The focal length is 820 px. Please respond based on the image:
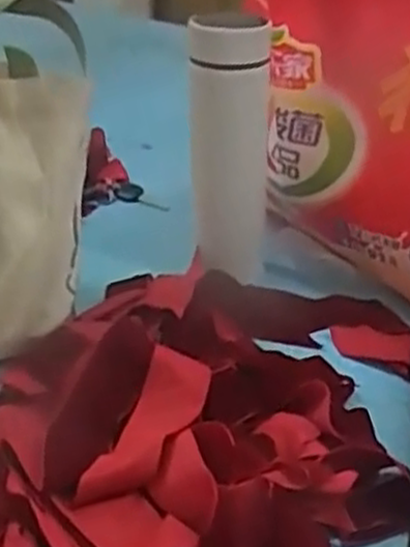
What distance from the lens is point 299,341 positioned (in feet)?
2.109

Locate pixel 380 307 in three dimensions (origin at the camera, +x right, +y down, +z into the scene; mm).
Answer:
(143, 28, 661)

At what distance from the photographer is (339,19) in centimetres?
60.1

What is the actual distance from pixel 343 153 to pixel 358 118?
3.4 cm

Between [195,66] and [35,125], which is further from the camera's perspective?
[195,66]

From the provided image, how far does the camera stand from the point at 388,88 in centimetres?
60.0

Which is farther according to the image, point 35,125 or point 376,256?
point 376,256

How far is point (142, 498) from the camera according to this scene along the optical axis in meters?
0.457

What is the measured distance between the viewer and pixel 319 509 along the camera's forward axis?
0.457 m

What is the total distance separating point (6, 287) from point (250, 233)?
363 millimetres

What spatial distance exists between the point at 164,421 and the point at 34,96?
23.7 centimetres

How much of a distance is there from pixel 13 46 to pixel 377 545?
1.474ft

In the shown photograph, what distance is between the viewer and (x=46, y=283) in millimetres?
571

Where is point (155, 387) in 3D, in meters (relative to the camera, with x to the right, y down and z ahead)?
(-0.030, 0.071, 0.509)

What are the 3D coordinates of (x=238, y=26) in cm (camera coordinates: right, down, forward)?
(2.6, -18.4, 62.5)

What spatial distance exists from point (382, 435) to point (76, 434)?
20.2 cm

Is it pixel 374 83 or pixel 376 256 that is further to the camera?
pixel 376 256

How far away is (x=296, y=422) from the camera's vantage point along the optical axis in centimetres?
51.3

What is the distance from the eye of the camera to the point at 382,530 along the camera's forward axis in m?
0.461

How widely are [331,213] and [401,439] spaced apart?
21.5 cm

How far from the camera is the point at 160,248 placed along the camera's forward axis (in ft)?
2.817
